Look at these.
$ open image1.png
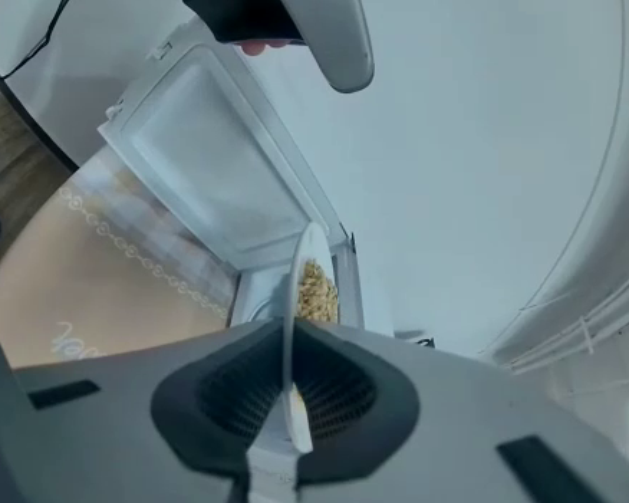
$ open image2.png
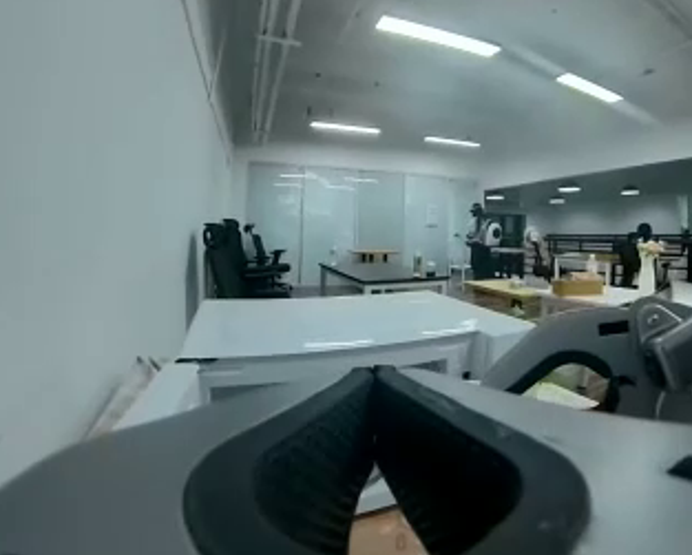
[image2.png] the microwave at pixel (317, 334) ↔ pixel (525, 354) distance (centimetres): 26.5
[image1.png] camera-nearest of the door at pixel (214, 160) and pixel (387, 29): door at pixel (214, 160)
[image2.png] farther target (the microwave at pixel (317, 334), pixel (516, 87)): pixel (516, 87)
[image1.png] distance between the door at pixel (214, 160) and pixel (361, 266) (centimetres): 25.3
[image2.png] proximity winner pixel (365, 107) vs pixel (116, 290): pixel (116, 290)
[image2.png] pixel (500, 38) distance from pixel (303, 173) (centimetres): 344.4
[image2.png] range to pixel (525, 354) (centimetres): 18.1
